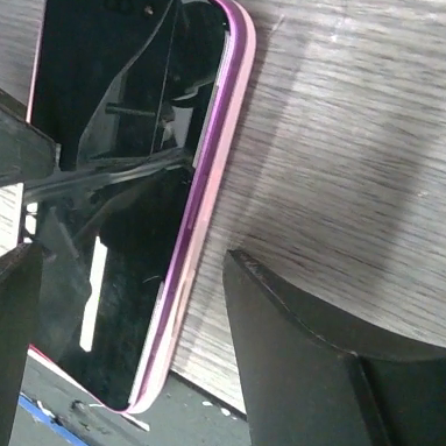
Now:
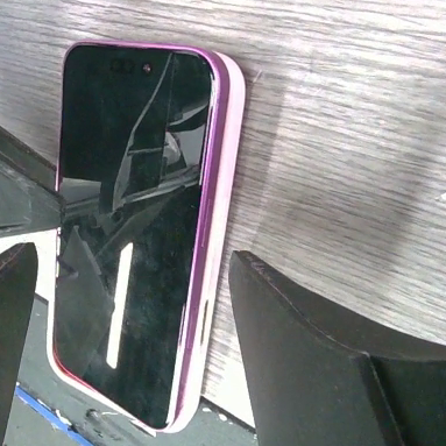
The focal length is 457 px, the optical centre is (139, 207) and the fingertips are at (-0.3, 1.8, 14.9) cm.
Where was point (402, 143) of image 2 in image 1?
out of view
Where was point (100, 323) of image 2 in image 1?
[76, 307]
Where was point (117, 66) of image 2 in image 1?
[111, 4]
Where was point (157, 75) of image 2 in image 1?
[157, 18]
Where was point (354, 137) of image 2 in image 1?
[394, 96]
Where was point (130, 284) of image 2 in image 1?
[106, 267]
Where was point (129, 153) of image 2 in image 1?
[117, 110]
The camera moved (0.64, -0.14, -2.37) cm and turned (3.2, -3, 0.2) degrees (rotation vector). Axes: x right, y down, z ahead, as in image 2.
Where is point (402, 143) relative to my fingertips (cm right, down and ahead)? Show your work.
Same point in image 1: out of view, so can't triangulate
Depth by eye ≈ 13.3 cm
Right of the camera = (x - centre x) · depth / focal length = (402 - 139) · 13.3 / 457 = 7.7 cm
Down from the camera = (y - centre y) · depth / focal length = (143 - 207) · 13.3 / 457 = -1.9 cm
From the fingertips = (right, down, depth) - fingertips = (7.7, -1.9, 13.3) - (-0.3, 1.8, 14.9) = (8.0, -3.7, -1.6) cm
Would the fingertips close on that exact spot? no
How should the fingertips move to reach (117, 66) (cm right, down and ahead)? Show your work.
Same point in image 1: (111, 4)
Lens distortion: small
Without the rotation = (111, 4) rotated by (-3.2, 3, -0.2) degrees = (135, 34)
Shift in y = 34 - 66 = -32 px
Pixels from centre = 34 - 207 = -173 px
Depth = (focal length · move down - pixels from centre · move ahead) / shift = (457 · (-0.14) - (-173) · (-2.37)) / (-32) = (-63.98 - 410.01) / (-32) = -473.99 / (-32) = 14.8 cm
Right of the camera = (x - centre x) · depth / focal length = (117 - 139) · 14.8 / 457 = -0.7 cm
Down from the camera = (y - centre y) · depth / focal length = (66 - 207) · 14.8 / 457 = -4.6 cm
From the fingertips = (right, down, depth) - fingertips = (-0.7, -4.6, 14.8) - (-0.3, 1.8, 14.9) = (-0.4, -6.4, -0.1) cm
Would the fingertips close on that exact spot? no
